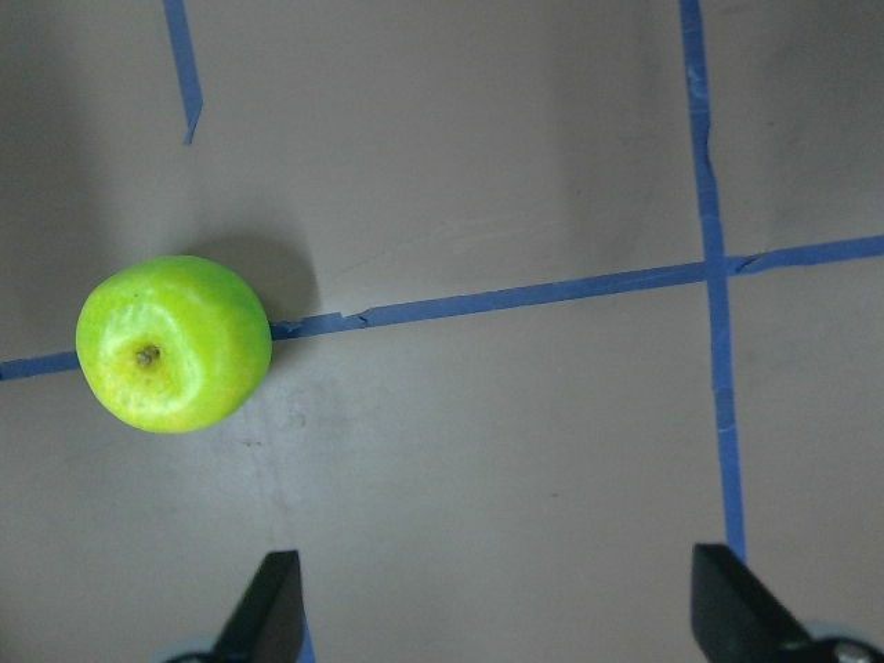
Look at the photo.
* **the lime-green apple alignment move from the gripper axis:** 12.7 centimetres to the left; 4.5 centimetres up
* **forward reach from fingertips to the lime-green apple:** 11.6 centimetres
